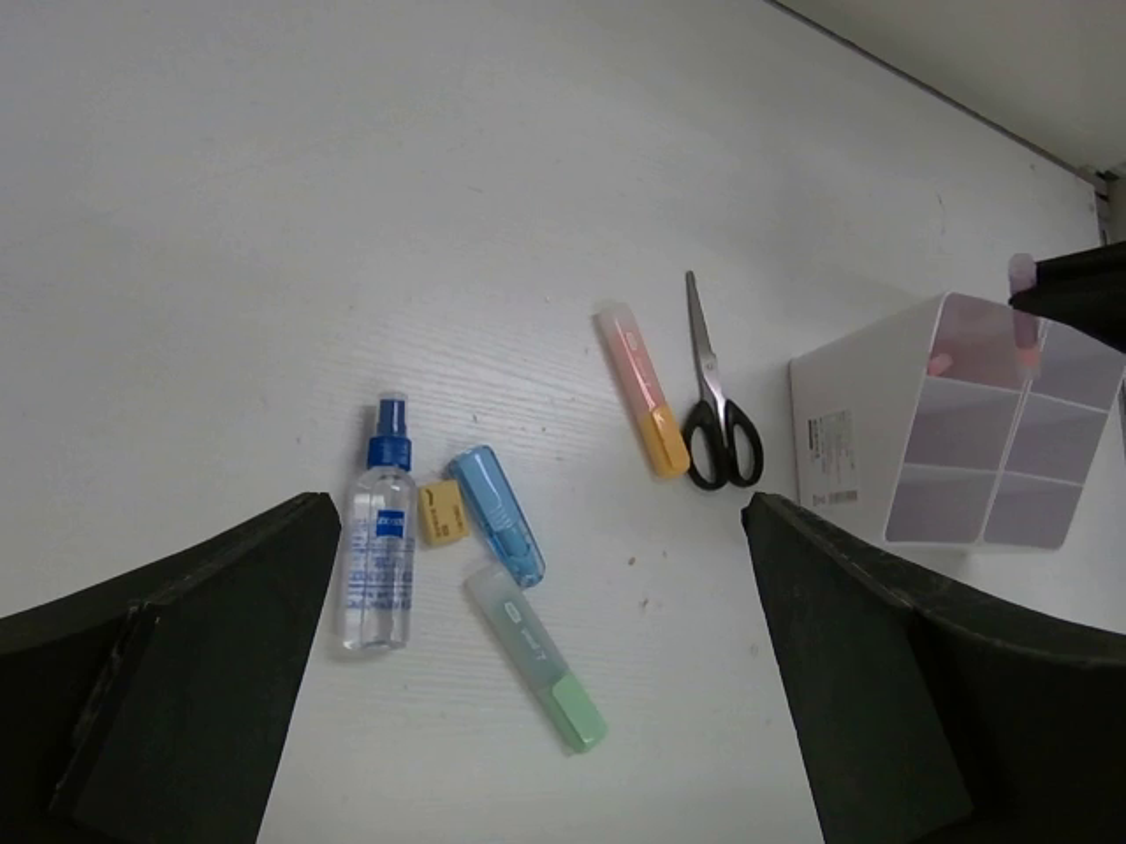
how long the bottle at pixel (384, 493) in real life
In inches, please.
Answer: It measures roughly 5.0 inches.
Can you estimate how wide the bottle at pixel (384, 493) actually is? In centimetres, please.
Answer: The bottle at pixel (384, 493): about 3.1 centimetres.
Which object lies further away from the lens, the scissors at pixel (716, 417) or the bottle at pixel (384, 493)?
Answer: The scissors, I'd say.
